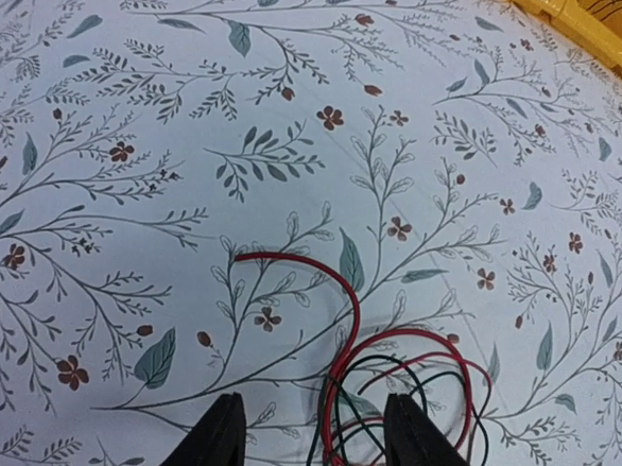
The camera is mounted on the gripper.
| the spot at pixel (380, 417) z-depth | 0.17 m |
| the spot at pixel (358, 15) z-depth | 0.25 m |
| the spot at pixel (532, 325) z-depth | 0.19 m |
| the spot at pixel (609, 330) z-depth | 0.20 m |
| the spot at pixel (31, 205) z-depth | 0.17 m |
| the spot at pixel (153, 397) z-depth | 0.15 m |
